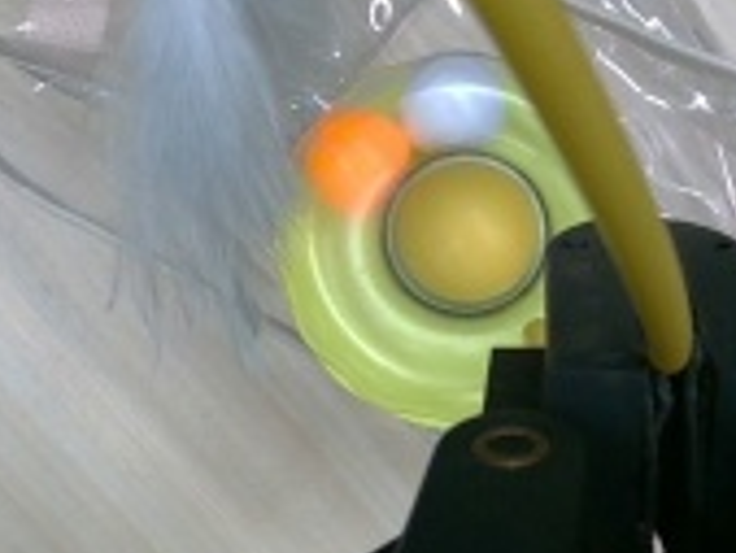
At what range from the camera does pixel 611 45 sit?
429mm

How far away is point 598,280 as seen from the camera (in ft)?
0.321

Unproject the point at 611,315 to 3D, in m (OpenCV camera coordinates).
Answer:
(0.023, 0.004, 0.088)

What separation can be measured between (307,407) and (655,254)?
0.377 m

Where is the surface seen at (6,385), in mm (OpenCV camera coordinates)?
(-147, 45, 434)

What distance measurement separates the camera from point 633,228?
0.069 m

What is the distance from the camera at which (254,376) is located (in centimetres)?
43.7

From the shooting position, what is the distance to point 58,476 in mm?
439

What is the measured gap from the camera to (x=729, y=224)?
44.1 centimetres

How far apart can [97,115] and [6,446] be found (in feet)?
0.474

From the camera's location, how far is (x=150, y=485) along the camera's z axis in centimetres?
44.1

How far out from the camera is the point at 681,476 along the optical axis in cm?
8.1

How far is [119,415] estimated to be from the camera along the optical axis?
43.7 cm

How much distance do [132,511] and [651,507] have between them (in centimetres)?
39.0

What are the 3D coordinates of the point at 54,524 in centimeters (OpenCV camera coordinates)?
(-13.0, 10.5, 44.2)

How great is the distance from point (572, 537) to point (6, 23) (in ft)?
1.063
